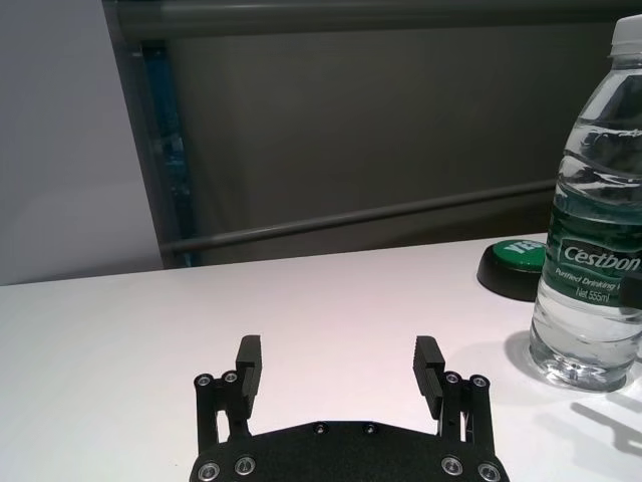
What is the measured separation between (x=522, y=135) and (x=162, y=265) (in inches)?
37.52

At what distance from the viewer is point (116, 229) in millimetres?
481

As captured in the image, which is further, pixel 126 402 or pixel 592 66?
pixel 592 66

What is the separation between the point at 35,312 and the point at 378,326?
0.35 metres

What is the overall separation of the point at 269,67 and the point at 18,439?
743 mm

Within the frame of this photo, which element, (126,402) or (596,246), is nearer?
(596,246)

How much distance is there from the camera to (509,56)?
94.0 centimetres

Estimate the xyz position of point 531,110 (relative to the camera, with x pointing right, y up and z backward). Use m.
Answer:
(0.551, 0.334, -1.006)

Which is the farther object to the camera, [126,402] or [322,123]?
[322,123]

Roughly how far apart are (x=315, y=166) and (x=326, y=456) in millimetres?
841

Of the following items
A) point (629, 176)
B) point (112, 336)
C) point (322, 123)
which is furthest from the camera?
point (322, 123)

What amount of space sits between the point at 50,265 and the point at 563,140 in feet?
3.93

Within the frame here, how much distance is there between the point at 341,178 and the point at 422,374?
2.634 ft

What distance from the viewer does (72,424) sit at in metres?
0.26

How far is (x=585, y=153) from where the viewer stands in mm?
219

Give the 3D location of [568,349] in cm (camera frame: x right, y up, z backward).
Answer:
(16.8, -7.4, -26.2)

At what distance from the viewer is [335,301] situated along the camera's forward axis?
1.289 feet

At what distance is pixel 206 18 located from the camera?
0.56 m

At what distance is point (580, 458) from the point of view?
0.713 feet

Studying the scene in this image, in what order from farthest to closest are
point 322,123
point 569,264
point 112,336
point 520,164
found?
point 520,164 > point 322,123 > point 112,336 > point 569,264

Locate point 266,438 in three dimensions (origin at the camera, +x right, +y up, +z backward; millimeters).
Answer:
(-13, -52, -103)

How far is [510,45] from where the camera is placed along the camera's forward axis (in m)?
0.93

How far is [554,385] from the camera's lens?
10.63 inches
